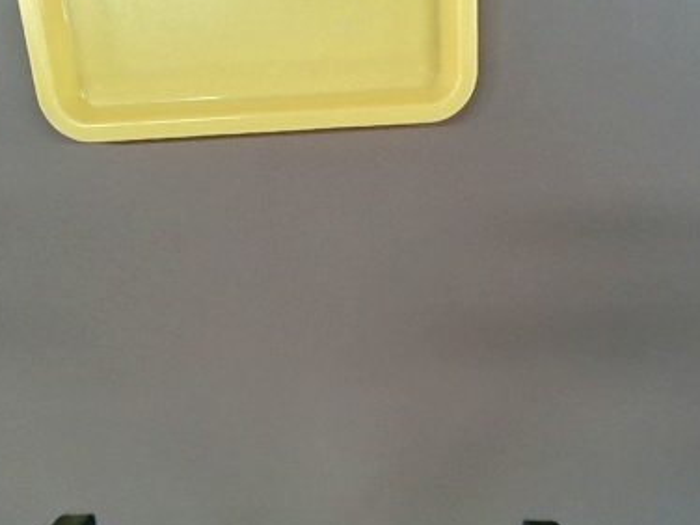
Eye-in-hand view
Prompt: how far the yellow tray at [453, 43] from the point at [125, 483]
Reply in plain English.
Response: distance from the yellow tray at [453, 43] to the point at [125, 483] is roughly 0.496 m

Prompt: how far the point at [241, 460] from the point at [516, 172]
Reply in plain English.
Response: distance from the point at [241, 460] to the point at [516, 172] is roughly 0.364 m

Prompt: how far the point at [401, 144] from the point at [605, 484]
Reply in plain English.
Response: distance from the point at [401, 144] to the point at [605, 484] is roughly 0.386 m

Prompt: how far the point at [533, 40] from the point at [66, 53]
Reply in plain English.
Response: distance from the point at [533, 40] to the point at [66, 53] is roughly 0.362 m

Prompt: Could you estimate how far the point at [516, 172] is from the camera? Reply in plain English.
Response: The range from the camera to the point at [516, 172] is 0.592 m.

